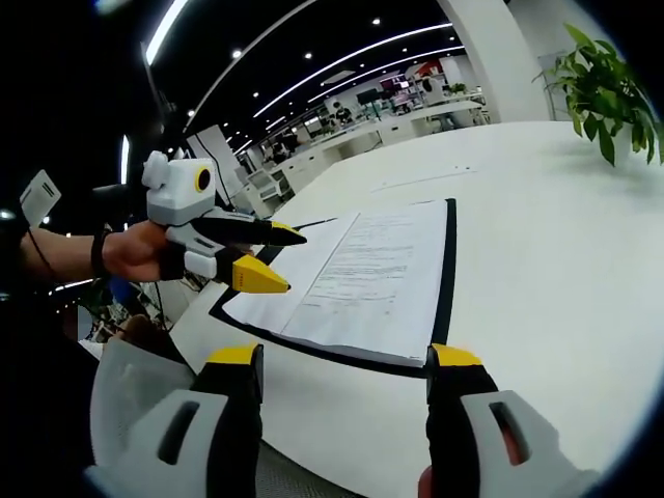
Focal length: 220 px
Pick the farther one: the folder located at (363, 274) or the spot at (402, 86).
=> the spot at (402, 86)
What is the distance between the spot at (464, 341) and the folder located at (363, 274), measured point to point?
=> about 6.4 inches
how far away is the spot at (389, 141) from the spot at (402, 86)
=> about 122.7 inches
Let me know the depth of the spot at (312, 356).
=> about 9.2 inches
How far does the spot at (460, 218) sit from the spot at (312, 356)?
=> about 11.6 inches
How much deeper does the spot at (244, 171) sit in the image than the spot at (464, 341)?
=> about 134.5 inches
